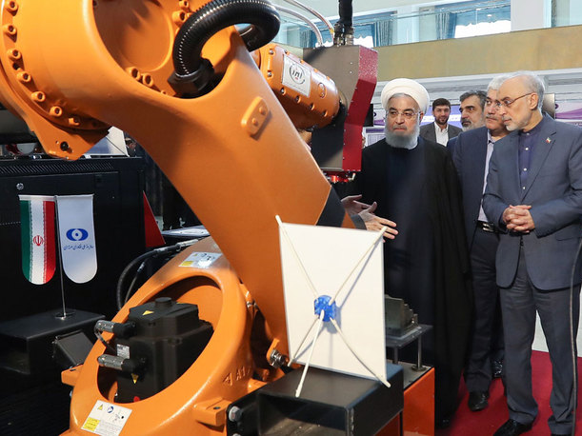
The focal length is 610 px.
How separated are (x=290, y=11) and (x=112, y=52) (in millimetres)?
735

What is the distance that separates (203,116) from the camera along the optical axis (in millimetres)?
1159

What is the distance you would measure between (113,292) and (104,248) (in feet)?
0.57

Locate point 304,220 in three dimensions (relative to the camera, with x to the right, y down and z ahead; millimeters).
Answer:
(31, 6, 1432)

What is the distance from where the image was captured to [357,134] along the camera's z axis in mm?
1746

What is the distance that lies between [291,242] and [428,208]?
1.78m

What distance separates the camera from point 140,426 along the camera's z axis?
139 centimetres

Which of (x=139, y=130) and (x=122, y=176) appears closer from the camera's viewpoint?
(x=139, y=130)

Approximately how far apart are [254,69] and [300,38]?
769 cm

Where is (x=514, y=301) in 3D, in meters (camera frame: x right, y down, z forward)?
(1.01, 0.38, 2.77)

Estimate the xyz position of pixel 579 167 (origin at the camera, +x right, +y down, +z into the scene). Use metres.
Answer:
(1.22, -0.22, 2.59)

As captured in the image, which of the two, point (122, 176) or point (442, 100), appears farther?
point (442, 100)

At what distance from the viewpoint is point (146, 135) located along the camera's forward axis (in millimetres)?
1162

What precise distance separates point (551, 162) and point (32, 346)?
2153mm

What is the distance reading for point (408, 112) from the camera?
3002mm

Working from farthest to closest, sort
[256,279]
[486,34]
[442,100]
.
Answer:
[486,34], [442,100], [256,279]

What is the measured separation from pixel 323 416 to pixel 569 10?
1179cm

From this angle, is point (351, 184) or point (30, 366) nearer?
point (30, 366)

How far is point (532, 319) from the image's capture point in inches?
110

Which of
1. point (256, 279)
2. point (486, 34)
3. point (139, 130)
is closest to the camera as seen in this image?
point (139, 130)

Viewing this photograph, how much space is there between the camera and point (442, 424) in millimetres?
3007

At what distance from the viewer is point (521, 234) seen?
2724 mm

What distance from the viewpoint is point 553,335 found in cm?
269
